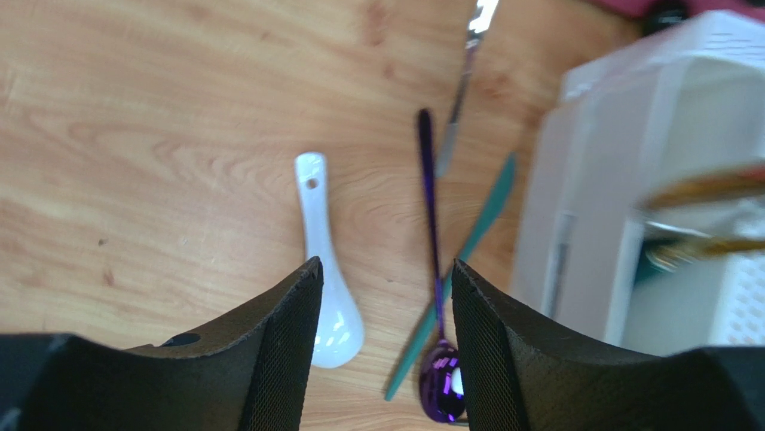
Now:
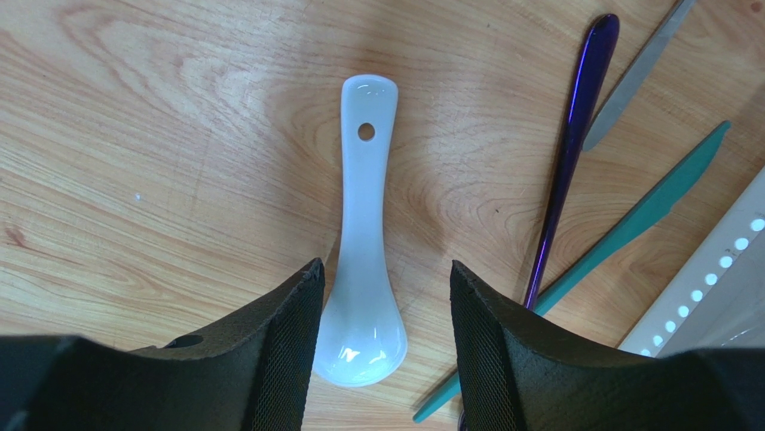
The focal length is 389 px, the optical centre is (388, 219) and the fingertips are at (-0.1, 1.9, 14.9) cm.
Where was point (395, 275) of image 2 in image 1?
[346, 274]
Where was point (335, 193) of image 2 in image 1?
[299, 224]
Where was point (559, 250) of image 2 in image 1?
[446, 243]
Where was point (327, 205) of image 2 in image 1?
[296, 232]
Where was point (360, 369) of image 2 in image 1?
[327, 354]
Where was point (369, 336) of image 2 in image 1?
[332, 324]
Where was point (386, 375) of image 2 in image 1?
[351, 359]
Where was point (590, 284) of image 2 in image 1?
[475, 263]
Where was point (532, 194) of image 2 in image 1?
[417, 208]
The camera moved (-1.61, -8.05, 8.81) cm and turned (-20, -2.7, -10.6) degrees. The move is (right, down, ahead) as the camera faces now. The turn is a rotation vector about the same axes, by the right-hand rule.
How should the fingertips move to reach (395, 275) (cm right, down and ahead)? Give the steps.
In image 1: (346, 274)
Lens distortion: small
Corrected for the turn = (346, 274) rotated by (20, 2.7, 10.6) degrees = (367, 130)
Parallax in y = 130 - 275 = -145 px
Pixels from centre = 130 - 219 = -89 px
Depth = (focal length * move down - pixels from centre * move ahead) / parallax = (389 * (-8.05) - (-89) * 8.81) / (-145) = (-3131.45 - (-784.09)) / (-145) = -2347.36 / (-145) = 16.2 cm
Right of the camera = (x - centre x) * depth / focal length = (395 - 388) * 16.2 / 389 = 0.3 cm
Down from the camera = (y - centre y) * depth / focal length = (275 - 219) * 16.2 / 389 = 2.3 cm
Offset = (right, down, depth) - fingertips = (0.3, 2.3, 16.2) - (-0.1, 1.9, 14.9) = (0.4, 0.4, 1.3) cm
Would closing now pinch that exact spot? maybe
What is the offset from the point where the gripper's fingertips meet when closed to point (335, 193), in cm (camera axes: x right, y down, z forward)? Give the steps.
In image 1: (299, 224)
Lens distortion: small
Corrected for the turn = (299, 224) rotated by (20, 2.7, 10.6) degrees = (327, 68)
Parallax in y = 68 - 193 = -125 px
Pixels from centre = 68 - 219 = -151 px
Depth = (focal length * move down - pixels from centre * move ahead) / parallax = (389 * (-8.05) - (-151) * 8.81) / (-125) = (-3131.45 - (-1330.31)) / (-125) = -1801.14 / (-125) = 14.4 cm
Right of the camera = (x - centre x) * depth / focal length = (335 - 388) * 14.4 / 389 = -2.0 cm
Down from the camera = (y - centre y) * depth / focal length = (193 - 219) * 14.4 / 389 = -1.0 cm
Offset = (right, down, depth) - fingertips = (-2.0, -1.0, 14.4) - (-0.1, 1.9, 14.9) = (-1.9, -2.9, -0.5) cm
Would closing now pinch that exact spot? no
